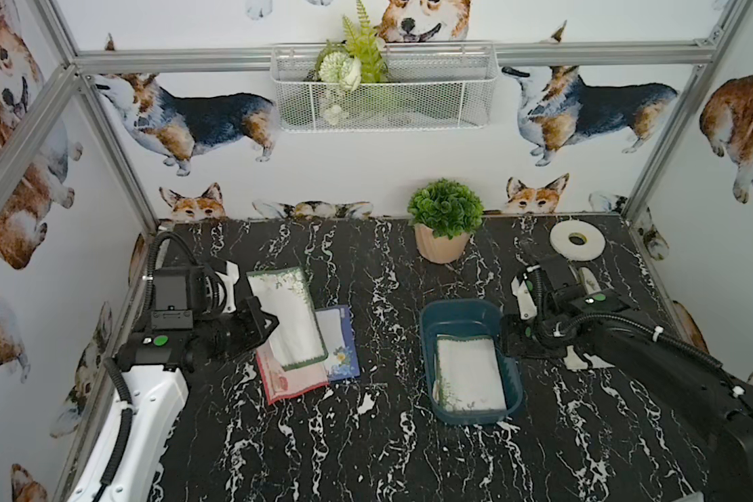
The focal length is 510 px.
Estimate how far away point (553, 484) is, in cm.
84.9
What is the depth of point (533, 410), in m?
0.925
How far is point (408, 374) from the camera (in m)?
0.976
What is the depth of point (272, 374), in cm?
96.4
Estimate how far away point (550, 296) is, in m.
0.689
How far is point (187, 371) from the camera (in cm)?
56.5
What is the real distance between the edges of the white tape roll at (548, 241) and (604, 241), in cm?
13.3
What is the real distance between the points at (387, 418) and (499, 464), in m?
0.207
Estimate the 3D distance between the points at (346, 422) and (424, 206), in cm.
44.7
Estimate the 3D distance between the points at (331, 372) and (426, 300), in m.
0.259
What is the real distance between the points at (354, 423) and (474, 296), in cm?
38.0
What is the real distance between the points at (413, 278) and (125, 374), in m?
0.700
